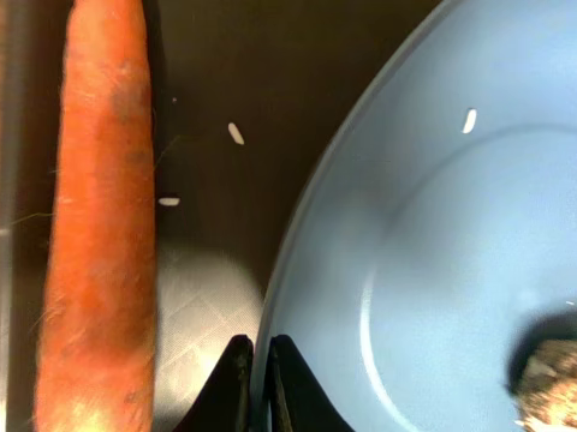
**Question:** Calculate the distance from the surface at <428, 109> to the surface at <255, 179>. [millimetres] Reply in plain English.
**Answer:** In the real scene, the surface at <428, 109> and the surface at <255, 179> are separated by 54 mm, point to point.

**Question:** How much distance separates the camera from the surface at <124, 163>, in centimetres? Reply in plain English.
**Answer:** The surface at <124, 163> appears at a camera distance of 9 cm.

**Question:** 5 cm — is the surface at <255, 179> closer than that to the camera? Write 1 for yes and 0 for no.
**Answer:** 0

